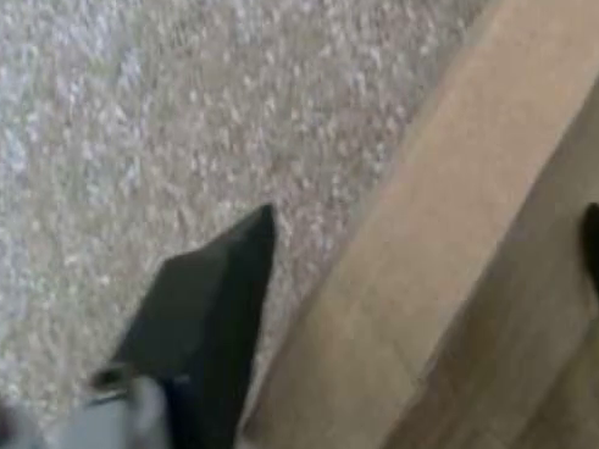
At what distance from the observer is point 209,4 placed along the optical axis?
183 millimetres

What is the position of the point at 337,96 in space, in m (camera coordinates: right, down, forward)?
(0.011, -0.026, 0.159)

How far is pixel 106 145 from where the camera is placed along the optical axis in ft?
0.62

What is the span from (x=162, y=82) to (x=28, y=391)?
0.261 ft

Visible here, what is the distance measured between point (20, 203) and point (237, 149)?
79mm

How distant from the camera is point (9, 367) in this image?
190 millimetres

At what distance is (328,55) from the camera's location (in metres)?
0.16

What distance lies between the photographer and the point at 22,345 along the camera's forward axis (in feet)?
0.62

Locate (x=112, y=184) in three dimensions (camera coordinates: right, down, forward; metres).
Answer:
(-0.055, -0.009, 0.186)

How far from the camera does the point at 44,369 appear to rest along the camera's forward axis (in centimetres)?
18.4

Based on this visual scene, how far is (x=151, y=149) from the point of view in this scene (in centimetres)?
18.2

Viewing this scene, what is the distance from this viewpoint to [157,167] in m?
0.18

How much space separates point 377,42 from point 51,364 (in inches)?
4.68

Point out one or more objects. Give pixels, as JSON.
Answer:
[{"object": "flat brown cardboard scrap", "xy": [575, 300]}]

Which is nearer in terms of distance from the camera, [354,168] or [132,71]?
[354,168]

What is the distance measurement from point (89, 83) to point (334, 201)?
0.302 feet
